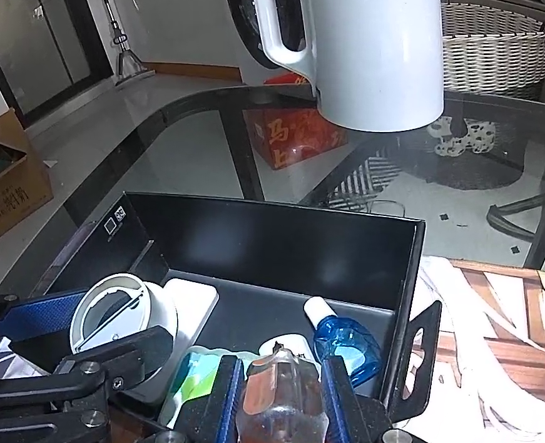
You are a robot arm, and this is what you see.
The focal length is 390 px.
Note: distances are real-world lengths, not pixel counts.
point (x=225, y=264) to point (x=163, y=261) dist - 53 mm
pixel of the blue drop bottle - (x=342, y=338)
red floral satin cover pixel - Not in view
